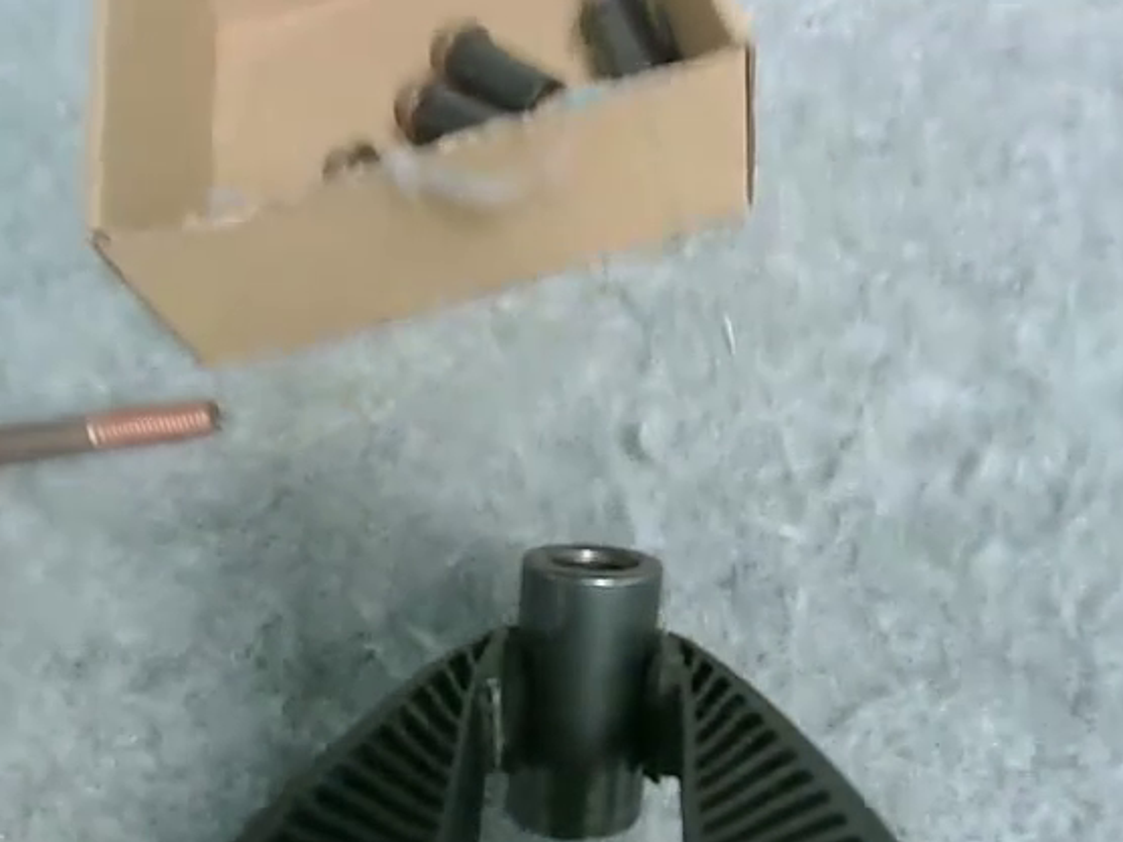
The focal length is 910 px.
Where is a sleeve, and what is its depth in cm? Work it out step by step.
Pixel: (590, 608)
Edge pixels: (565, 839), (590, 543)
Size in the image = sqrt((590 - 565)**2 + (839 - 543)**2) = 297 px
Physical size ~ 4.0 cm
Distance from the camera = focal length * physical size / size in the image = 910 * 4.0 / 297 = 12.3 cm
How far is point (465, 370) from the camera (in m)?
0.229
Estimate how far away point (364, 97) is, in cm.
28.3
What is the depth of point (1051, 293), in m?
0.215
